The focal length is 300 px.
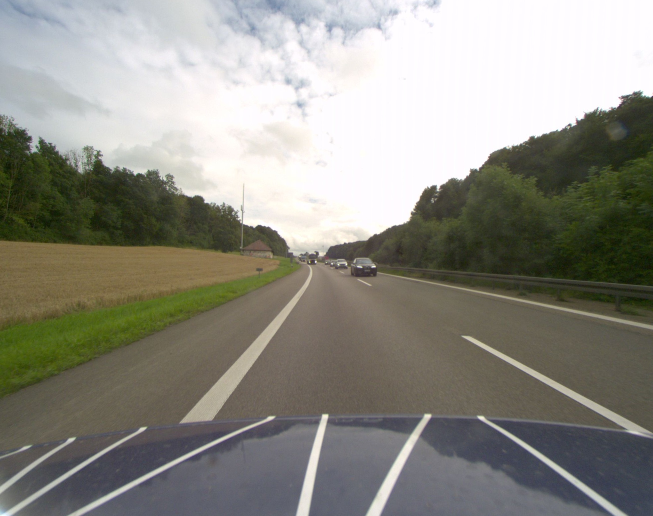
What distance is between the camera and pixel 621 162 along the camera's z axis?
217 feet

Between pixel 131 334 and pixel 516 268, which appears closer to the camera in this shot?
pixel 131 334

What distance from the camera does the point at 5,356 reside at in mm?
6364

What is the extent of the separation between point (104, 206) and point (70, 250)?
133ft

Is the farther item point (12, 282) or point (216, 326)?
point (12, 282)

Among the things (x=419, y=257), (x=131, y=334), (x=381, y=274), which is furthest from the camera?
(x=381, y=274)

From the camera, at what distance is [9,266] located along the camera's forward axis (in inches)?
878

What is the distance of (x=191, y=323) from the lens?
8.55 m

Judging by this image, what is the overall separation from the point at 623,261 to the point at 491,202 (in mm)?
9586

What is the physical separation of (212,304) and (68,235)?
252 ft

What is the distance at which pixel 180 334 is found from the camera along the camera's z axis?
719 cm

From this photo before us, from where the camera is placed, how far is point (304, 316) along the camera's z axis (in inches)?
359

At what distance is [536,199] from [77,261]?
4037 centimetres

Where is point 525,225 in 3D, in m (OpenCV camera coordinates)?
(9.37, -1.53, 14.31)

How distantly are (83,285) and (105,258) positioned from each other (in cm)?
2586

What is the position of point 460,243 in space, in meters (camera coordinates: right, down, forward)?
(9.57, -0.99, 21.64)

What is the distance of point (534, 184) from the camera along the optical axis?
1635 cm

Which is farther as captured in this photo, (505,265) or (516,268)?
(516,268)

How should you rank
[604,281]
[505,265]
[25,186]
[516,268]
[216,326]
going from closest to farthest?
1. [216,326]
2. [604,281]
3. [505,265]
4. [516,268]
5. [25,186]

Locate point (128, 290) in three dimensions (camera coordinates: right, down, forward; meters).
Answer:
(-11.77, 1.96, 17.94)

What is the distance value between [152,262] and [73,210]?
166 ft

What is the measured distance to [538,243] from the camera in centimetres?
1394

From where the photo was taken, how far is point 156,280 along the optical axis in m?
24.6
